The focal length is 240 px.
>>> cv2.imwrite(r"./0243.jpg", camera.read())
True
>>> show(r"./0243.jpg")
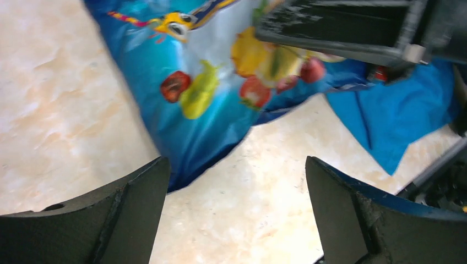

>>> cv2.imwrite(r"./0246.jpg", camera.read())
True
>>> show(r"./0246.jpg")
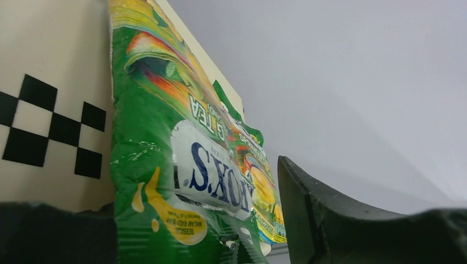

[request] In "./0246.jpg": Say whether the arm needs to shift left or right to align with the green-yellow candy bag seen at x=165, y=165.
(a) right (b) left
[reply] b
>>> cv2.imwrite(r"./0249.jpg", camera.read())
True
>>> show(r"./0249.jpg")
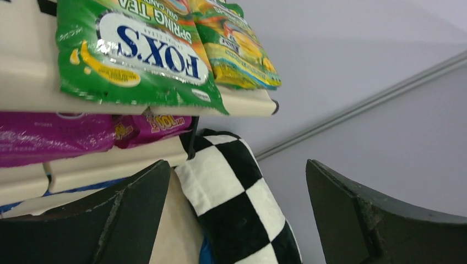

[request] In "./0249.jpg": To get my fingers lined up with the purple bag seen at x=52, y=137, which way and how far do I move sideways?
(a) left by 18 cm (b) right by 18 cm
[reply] a
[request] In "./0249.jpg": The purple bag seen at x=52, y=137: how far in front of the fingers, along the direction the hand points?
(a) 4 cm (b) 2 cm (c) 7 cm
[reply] c
